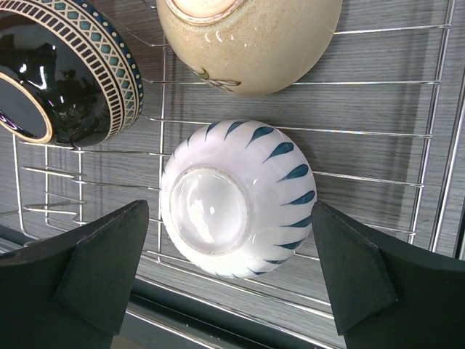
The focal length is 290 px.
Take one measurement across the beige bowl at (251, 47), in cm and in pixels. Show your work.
True size ~ 9.5 cm
Edges: (173, 47), (325, 47)
Size in pixels = 325 - 173 = 152 px
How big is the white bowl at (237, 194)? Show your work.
True size ~ 10.1 cm
Edges: (237, 120), (237, 277)
Size in pixels = 277 - 120 = 157 px
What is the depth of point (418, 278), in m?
0.065
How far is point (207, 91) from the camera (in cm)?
24.8
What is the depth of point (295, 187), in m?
0.169
